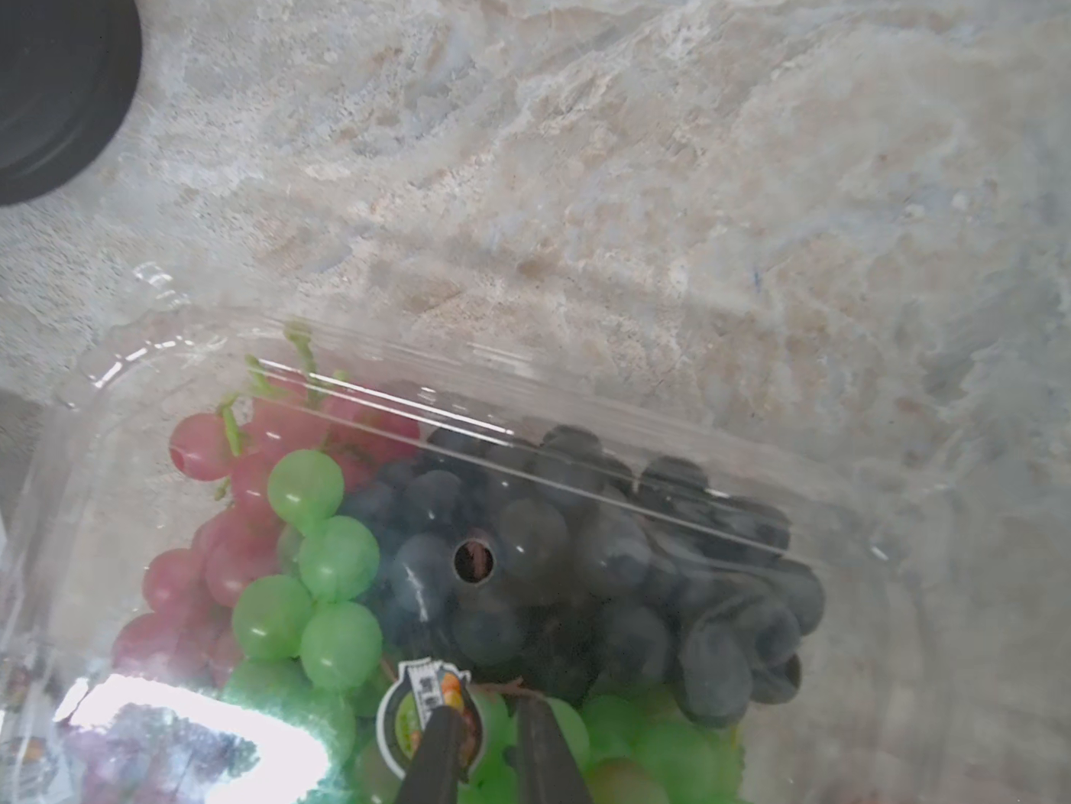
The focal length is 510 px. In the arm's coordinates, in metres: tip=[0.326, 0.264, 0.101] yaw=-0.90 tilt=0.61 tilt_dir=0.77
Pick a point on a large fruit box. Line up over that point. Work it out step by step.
Large fruit box: pixel (568, 502)
Where the gripper would land: (497, 686)
Offset right in the image ≈ 0.018 m
Offset up in the image ≈ 0.039 m
Image right, in the arm's axes = (cos(yaw), sin(yaw)) = (cos(-0.90), sin(-0.90)) = (0.622, -0.783)
Image up, in the arm's axes = (-sin(yaw), cos(yaw)) = (0.783, 0.622)
Move = offset right × image right + offset up × image up = 0.018 × (0.622, -0.783) + 0.039 × (0.783, 0.622) = (0.042, 0.010) m
New position = tip + move = (0.326, 0.264) + (0.042, 0.010) = (0.368, 0.274) m
Distance to move = √(0.042² + 0.010²) = 0.043 m
Lined up already (within 0.02 m)? 0.043 ≥ 0.02, so no
